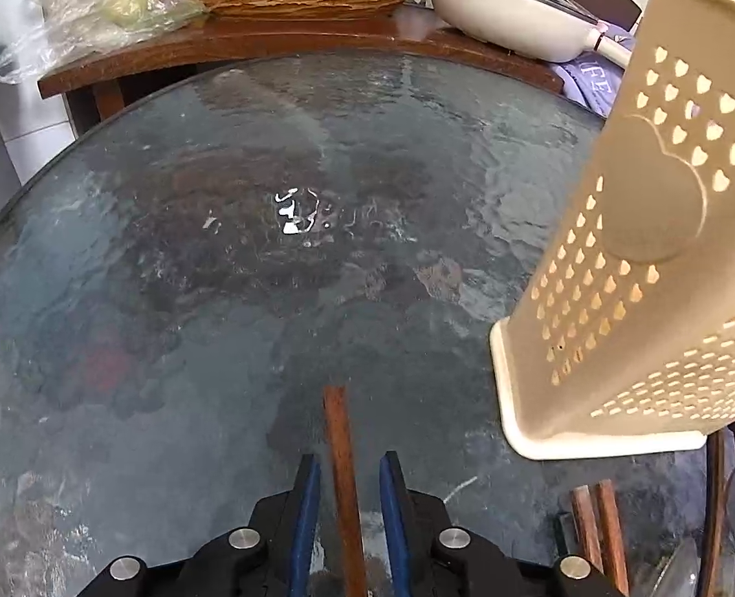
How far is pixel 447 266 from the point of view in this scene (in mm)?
192

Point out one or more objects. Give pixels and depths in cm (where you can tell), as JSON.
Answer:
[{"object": "beige perforated utensil holder", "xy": [688, 249]}, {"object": "brown wooden chopstick", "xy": [342, 456], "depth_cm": 12.7}, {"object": "round glass table", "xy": [157, 288]}, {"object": "plastic bag", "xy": [106, 10]}, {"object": "metal spoon", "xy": [669, 580]}, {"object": "white pan", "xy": [515, 10]}]

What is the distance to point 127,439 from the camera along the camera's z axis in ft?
0.39

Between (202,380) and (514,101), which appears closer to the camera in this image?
(202,380)

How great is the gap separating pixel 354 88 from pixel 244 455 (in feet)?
1.03

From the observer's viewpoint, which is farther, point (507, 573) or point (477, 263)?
point (477, 263)

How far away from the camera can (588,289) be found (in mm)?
100

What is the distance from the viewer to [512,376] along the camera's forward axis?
146 mm

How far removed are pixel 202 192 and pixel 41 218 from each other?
0.374ft

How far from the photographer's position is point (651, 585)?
0.10m

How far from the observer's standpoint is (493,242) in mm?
210

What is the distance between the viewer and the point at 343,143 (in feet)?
0.83

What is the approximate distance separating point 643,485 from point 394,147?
0.25 m

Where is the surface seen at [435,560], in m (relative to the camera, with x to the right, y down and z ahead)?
(0.014, 0.052, 0.067)

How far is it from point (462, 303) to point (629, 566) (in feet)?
0.46

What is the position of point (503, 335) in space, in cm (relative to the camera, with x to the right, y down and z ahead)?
(5.8, 1.4, 16.1)

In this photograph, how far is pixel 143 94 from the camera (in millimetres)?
504

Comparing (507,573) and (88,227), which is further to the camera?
(88,227)
